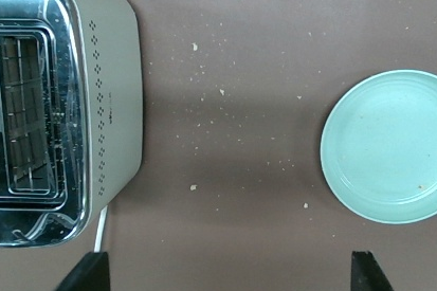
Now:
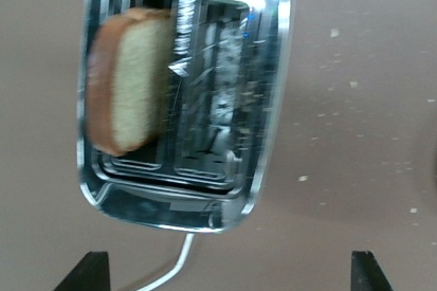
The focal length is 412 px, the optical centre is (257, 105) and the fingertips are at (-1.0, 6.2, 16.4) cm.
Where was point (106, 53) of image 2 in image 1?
out of view
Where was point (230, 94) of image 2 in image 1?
[43, 116]
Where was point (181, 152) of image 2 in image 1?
[13, 174]
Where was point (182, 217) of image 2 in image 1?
[21, 233]
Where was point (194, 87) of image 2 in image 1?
[16, 114]
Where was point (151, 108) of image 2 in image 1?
out of view
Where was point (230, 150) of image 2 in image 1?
[52, 166]
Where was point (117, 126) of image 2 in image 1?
out of view
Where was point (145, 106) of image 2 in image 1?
out of view
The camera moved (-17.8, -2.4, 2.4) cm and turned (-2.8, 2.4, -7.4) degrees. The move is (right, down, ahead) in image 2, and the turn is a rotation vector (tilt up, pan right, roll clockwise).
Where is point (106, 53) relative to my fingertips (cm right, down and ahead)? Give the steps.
Match in image 1: out of view, so can't triangulate
Estimated depth ≈ 26.5 cm
Right of the camera = (x − centre x) × depth / focal length = (106 − 257) × 26.5 / 412 = -9.7 cm
Down from the camera = (y − centre y) × depth / focal length = (53 − 105) × 26.5 / 412 = -3.3 cm
From the fingertips = (right, down, depth) − fingertips = (-9.7, -3.3, 26.5) − (-1.0, 6.2, 16.4) = (-8.7, -9.5, 10.1) cm
Between the fingers? no
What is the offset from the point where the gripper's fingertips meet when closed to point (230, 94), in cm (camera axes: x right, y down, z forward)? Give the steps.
Match in image 1: (43, 116)
Lens distortion: small
Corrected for the turn = (43, 116) rotated by (2.8, -2.4, 7.4) degrees = (22, 66)
Shift in x = 22 − 230 = -208 px
Pixels from centre = 22 − 257 = -235 px
Depth = (focal length × move right − pixels from centre × move ahead) / shift = (412 × (-17.8) − (-235) × 2.4) / (-208) = (-7333.6 − (-564)) / (-208) = -6769.6 / (-208) = 32.5 cm
Right of the camera = (x − centre x) × depth / focal length = (230 − 257) × 32.5 / 412 = -2.1 cm
Down from the camera = (y − centre y) × depth / focal length = (94 − 105) × 32.5 / 412 = -0.9 cm
From the fingertips = (right, down, depth) − fingertips = (-2.1, -0.9, 32.5) − (-1.0, 6.2, 16.4) = (-1.1, -7.1, 16.1) cm
Between the fingers? no
